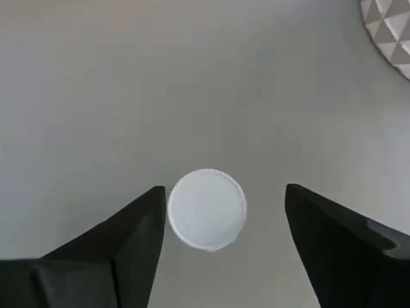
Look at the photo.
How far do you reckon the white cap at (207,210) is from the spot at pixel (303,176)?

Approximately 8.9 centimeters.

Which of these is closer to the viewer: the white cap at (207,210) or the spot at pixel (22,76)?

The white cap at (207,210).

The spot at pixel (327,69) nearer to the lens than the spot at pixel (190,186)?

No.

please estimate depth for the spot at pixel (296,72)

Approximately 16.5 centimeters.

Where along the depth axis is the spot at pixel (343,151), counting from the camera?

Approximately 15.7 centimeters.

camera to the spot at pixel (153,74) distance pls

Approximately 15.7 centimeters.

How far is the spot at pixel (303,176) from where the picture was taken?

Approximately 15.2 centimeters.

